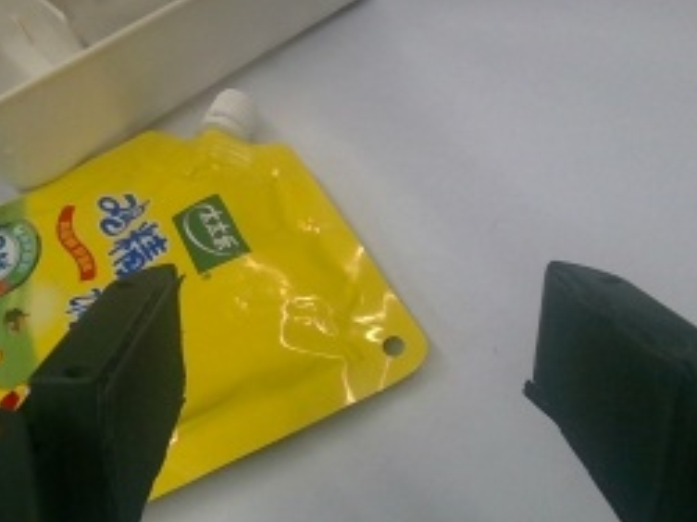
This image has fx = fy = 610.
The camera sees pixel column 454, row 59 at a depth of 277 mm.
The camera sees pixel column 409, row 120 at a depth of 256 mm.
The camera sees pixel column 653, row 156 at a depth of 231 mm.
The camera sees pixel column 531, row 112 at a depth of 252 mm.
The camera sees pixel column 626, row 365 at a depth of 79 mm.
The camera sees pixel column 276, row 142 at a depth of 234 mm.
